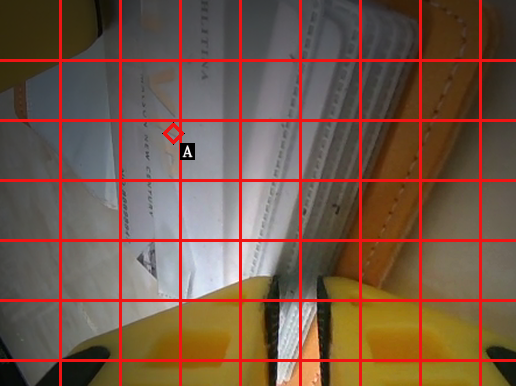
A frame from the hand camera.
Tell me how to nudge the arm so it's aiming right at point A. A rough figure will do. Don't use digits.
Three centimetres to the left, then two centimetres up
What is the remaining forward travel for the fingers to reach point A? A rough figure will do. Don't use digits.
Three centimetres
